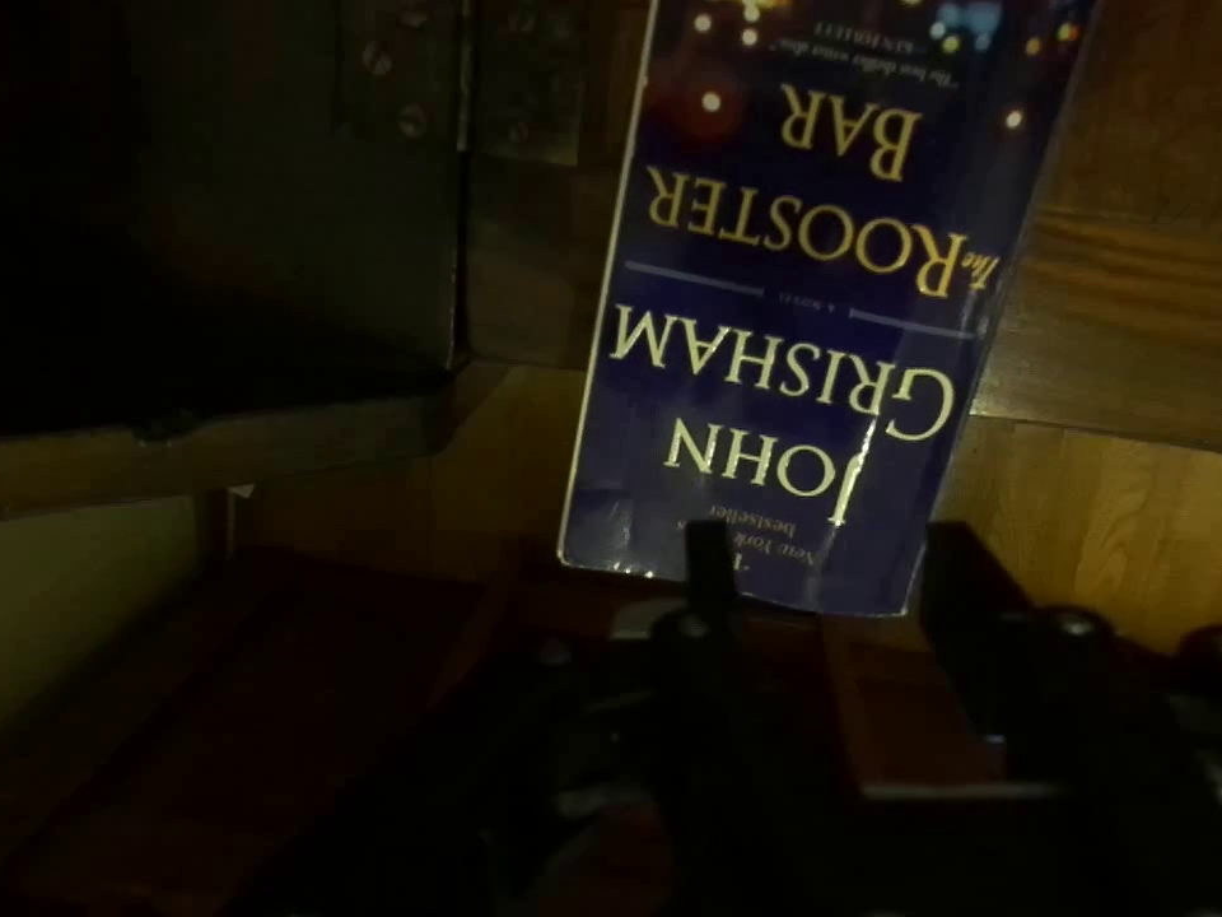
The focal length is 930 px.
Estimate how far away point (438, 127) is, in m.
0.258
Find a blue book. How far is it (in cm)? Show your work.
Pixel: (810, 307)
Edges: (610, 243), (997, 314)
Size in pixels = √((997 − 610)² + (314 − 243)²) = 393 px
True size ≈ 10.3 cm
Depth = focal length × true size ÷ size in pixels = 930 × 10.3 ÷ 393 = 24.4 cm
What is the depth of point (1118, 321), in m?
0.276
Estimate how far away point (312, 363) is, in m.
0.275
